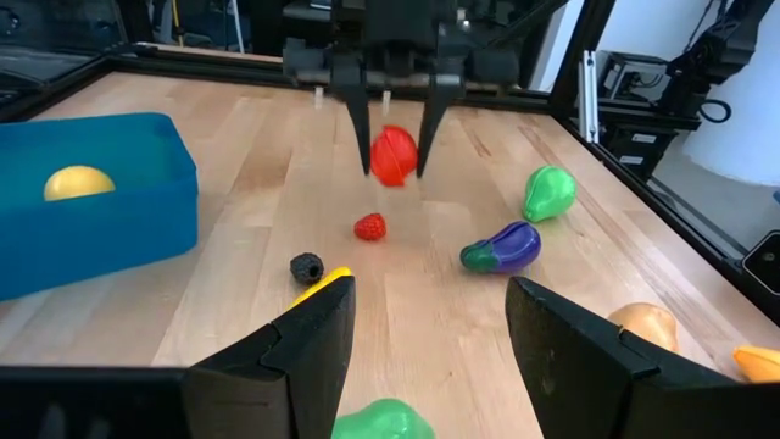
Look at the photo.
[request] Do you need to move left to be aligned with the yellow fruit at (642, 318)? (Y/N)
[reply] N
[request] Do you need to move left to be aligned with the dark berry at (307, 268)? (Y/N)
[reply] Y
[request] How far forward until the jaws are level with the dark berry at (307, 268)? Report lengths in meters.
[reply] Roughly 0.154 m.
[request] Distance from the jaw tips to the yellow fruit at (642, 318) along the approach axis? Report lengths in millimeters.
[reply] Still 121 mm.
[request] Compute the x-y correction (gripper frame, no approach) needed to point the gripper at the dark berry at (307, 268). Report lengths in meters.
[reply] Move 0.071 m left and 0.070 m down.
